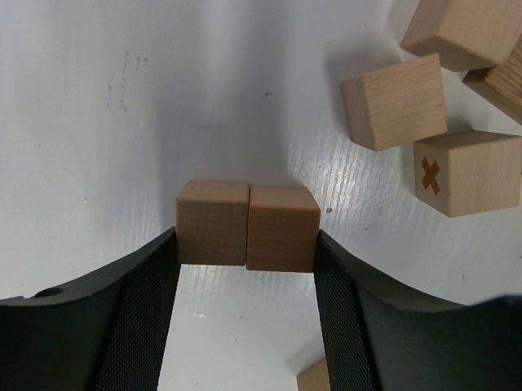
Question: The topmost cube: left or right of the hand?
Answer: Right

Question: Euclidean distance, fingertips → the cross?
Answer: 8.8 cm

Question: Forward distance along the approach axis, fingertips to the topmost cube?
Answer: 3.8 cm

